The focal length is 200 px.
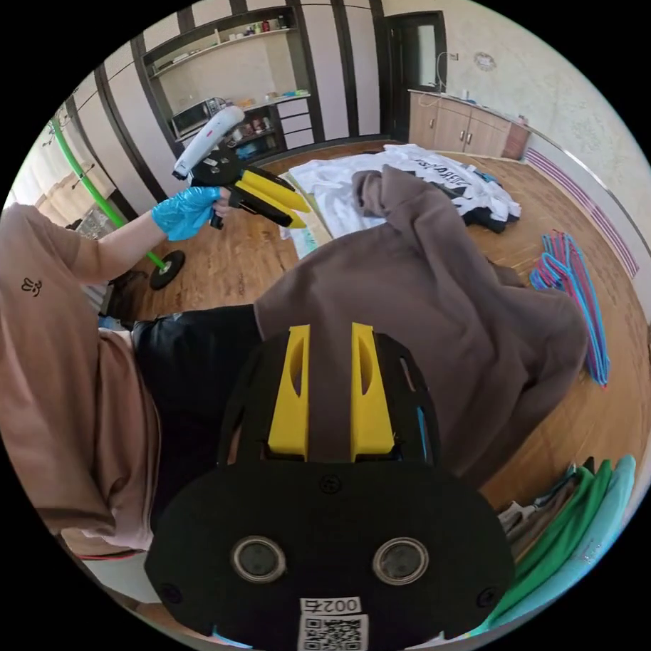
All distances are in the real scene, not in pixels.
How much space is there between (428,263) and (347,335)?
0.22 meters

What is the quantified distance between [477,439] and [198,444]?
0.40m

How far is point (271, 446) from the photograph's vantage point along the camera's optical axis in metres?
0.06

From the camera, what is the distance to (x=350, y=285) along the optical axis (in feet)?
1.12

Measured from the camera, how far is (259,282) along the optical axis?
1.20 m

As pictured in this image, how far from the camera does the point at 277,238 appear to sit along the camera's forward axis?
1.37 m

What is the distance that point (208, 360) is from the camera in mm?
266

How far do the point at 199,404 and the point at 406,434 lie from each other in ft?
0.95

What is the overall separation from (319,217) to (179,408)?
51.9 cm

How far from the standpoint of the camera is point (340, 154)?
2.08m

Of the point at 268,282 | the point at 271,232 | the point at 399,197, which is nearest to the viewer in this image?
the point at 399,197

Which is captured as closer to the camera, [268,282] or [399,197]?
[399,197]

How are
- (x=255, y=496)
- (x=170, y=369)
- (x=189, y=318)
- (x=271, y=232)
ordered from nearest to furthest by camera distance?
(x=255, y=496)
(x=170, y=369)
(x=189, y=318)
(x=271, y=232)

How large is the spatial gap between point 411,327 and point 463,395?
13.1 cm

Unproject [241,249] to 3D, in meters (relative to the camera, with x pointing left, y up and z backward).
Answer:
(0.643, 0.577, -1.382)

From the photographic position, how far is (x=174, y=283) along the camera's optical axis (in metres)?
1.38

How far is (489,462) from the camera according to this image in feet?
0.59

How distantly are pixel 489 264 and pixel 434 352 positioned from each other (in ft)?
0.68

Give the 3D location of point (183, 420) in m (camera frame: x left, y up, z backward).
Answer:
(0.208, -0.136, -0.227)

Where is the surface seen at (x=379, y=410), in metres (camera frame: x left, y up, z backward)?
(-0.020, -0.032, -0.069)

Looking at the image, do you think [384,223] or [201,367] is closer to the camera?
[201,367]

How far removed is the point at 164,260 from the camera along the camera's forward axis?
1511mm
